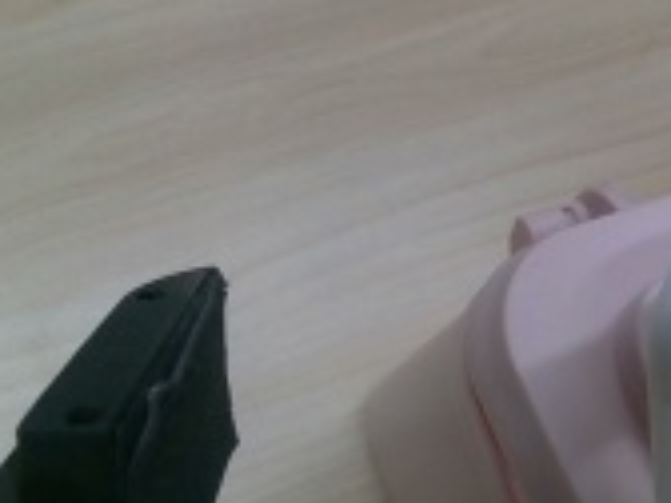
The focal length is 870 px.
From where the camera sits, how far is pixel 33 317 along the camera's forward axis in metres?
0.292

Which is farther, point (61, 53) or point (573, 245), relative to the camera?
point (61, 53)

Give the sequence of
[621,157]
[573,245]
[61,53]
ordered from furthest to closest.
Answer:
[621,157] → [61,53] → [573,245]

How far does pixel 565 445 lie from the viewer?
0.534ft

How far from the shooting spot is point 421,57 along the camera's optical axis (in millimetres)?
345

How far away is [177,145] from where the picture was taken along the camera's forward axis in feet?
1.042

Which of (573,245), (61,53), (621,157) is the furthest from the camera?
(621,157)

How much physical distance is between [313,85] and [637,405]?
204 mm

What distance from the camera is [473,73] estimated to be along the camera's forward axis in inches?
13.69

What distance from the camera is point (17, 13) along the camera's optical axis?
0.320m

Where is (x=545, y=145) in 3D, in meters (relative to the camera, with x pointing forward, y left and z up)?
(0.345, -0.084, 0.042)

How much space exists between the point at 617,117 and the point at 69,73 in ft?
0.705

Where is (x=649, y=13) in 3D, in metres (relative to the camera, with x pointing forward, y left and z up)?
(0.371, -0.136, 0.103)

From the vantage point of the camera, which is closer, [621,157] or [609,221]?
[609,221]

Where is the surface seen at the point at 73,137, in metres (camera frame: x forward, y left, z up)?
(0.311, 0.092, 0.040)

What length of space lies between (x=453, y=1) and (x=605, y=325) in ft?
0.717

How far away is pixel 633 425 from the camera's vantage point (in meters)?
0.165

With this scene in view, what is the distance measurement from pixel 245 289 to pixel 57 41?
113 millimetres

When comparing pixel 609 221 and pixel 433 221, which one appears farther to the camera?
pixel 433 221

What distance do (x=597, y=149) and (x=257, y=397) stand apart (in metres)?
0.169

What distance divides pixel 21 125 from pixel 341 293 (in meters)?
0.126

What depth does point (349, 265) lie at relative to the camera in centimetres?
31.6

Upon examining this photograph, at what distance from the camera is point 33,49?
0.317m
